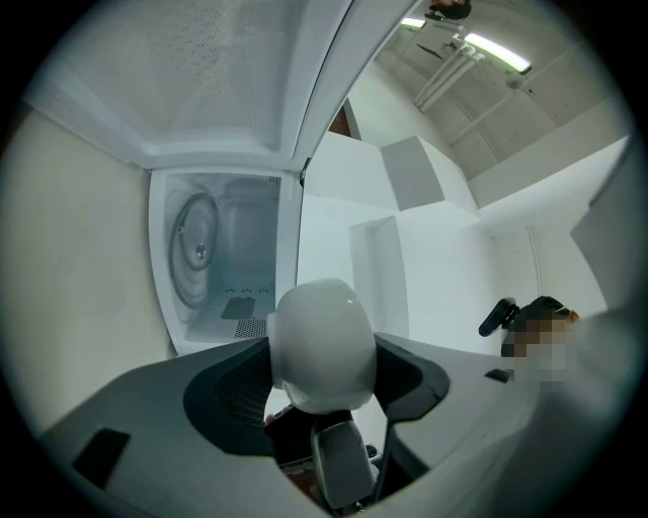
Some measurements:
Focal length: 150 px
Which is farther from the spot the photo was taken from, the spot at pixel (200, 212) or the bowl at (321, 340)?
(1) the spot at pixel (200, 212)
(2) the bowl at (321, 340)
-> 1
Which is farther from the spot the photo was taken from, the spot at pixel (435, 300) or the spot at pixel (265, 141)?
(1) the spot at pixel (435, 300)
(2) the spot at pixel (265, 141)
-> 1
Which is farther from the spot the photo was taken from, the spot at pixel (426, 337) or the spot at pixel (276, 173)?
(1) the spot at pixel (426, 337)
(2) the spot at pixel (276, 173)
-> 1
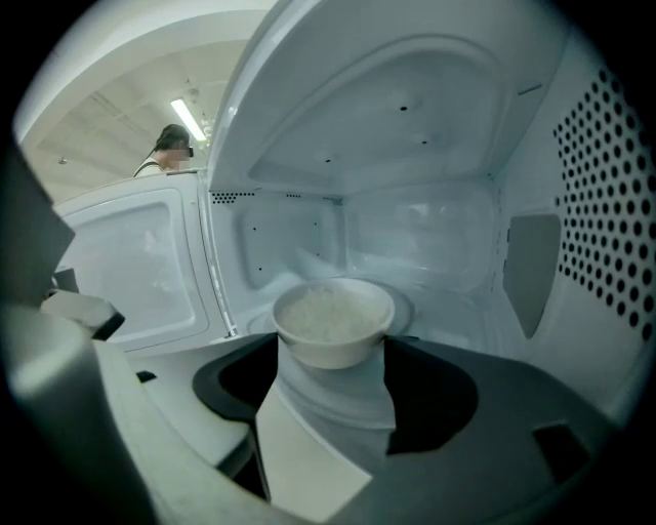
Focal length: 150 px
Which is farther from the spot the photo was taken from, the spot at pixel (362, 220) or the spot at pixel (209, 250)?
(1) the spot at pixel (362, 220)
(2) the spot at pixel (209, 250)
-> 1
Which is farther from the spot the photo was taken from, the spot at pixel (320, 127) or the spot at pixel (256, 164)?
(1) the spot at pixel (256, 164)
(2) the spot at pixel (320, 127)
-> 1
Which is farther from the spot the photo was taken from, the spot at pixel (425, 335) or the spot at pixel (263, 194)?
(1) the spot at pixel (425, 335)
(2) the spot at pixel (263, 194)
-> 2
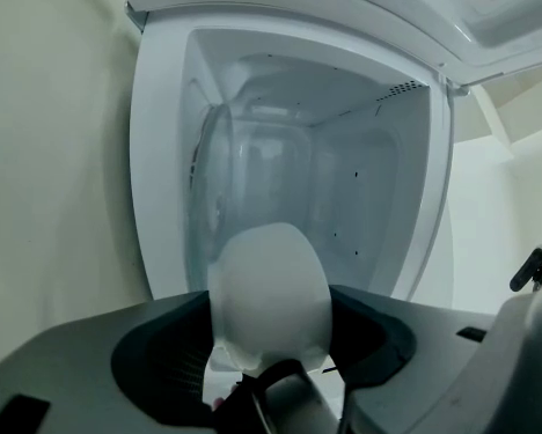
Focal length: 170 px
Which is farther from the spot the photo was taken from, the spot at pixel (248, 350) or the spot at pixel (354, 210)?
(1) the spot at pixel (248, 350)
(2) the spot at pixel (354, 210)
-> 2
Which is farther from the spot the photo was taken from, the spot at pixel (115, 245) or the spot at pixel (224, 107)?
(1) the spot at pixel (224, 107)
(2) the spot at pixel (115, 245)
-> 1
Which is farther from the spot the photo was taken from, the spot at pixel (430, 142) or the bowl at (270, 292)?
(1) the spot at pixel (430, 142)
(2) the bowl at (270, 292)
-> 1
